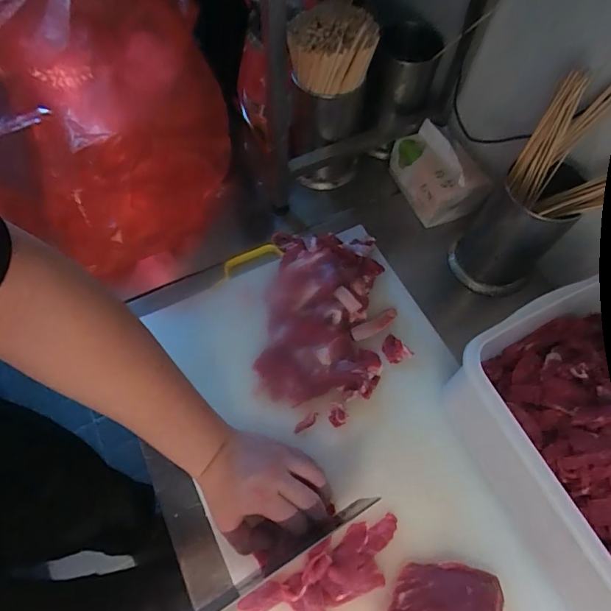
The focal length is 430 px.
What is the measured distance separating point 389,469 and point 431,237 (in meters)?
0.35

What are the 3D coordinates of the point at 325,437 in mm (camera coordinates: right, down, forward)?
(23, 153, 492)

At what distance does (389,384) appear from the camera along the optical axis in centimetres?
51.6

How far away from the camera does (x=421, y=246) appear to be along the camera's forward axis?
650 millimetres

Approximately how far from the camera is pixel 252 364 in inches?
20.56

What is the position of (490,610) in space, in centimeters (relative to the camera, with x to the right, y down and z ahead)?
(16.8, 27.8, 38.8)

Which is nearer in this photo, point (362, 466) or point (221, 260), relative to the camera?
point (362, 466)

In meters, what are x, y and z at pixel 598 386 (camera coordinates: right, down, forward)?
(0.297, 0.083, 0.433)

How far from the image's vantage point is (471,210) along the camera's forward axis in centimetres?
63.2

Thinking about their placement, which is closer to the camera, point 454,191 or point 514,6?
point 514,6

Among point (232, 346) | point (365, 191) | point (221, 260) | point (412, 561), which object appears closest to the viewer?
point (412, 561)

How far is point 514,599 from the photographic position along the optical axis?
42.2 centimetres

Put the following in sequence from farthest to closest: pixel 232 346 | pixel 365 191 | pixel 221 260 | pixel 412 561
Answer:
pixel 365 191
pixel 221 260
pixel 232 346
pixel 412 561

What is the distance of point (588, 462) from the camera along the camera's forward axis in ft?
1.34

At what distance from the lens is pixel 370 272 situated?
56.5cm

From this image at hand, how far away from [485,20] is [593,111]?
0.17 meters

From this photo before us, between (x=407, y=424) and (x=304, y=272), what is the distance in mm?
229

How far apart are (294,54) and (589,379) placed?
0.49 m

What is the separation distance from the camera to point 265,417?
1.629 ft

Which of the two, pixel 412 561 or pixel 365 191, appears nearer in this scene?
pixel 412 561

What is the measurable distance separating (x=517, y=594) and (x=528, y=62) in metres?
0.60

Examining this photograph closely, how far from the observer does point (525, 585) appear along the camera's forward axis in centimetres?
42.3

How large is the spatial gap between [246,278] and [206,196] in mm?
146
